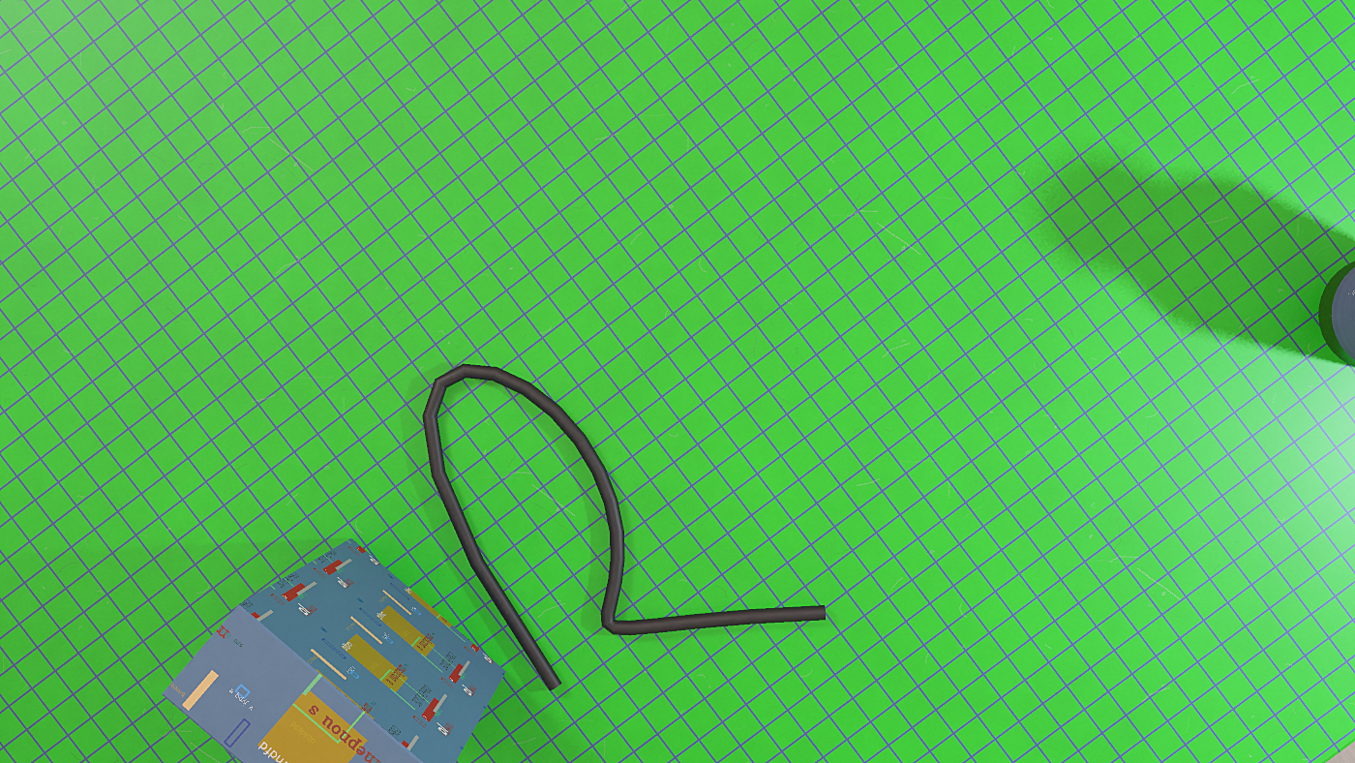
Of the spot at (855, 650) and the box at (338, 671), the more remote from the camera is the spot at (855, 650).
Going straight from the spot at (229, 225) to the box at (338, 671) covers 24.4 cm.
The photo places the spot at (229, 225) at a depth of 72.1 cm.
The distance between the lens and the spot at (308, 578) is 62.6 cm.
